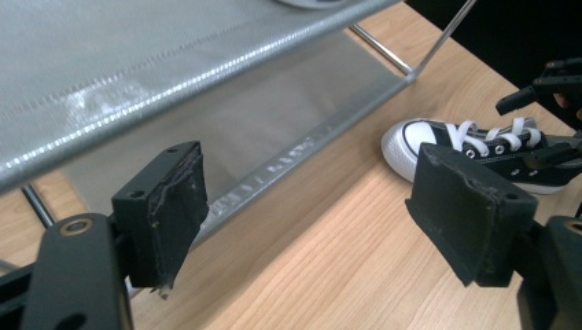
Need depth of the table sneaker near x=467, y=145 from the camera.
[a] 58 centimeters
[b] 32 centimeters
b
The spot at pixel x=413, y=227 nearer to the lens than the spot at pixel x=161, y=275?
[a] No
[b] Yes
a
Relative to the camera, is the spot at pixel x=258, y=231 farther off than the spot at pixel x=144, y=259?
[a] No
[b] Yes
b
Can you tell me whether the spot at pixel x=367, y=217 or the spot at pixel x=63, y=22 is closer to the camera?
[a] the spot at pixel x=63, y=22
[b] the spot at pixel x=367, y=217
a
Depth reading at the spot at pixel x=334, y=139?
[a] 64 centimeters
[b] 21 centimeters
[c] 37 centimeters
c
